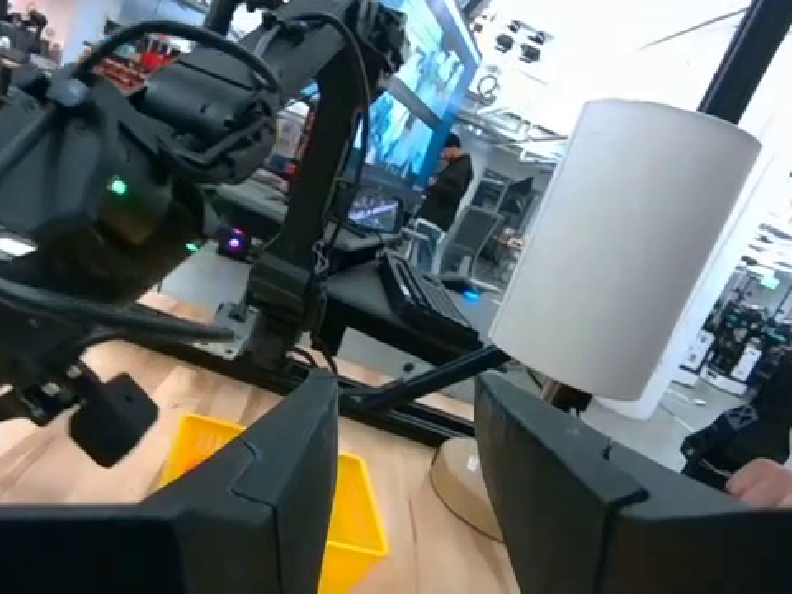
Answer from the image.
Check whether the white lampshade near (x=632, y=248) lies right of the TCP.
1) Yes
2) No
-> 1
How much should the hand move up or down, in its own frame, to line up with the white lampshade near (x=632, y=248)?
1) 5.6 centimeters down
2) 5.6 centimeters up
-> 1
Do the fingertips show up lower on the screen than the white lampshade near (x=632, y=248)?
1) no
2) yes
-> 2
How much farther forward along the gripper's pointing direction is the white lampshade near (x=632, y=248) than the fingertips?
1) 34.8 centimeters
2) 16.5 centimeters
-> 1
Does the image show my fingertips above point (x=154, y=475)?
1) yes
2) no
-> 1
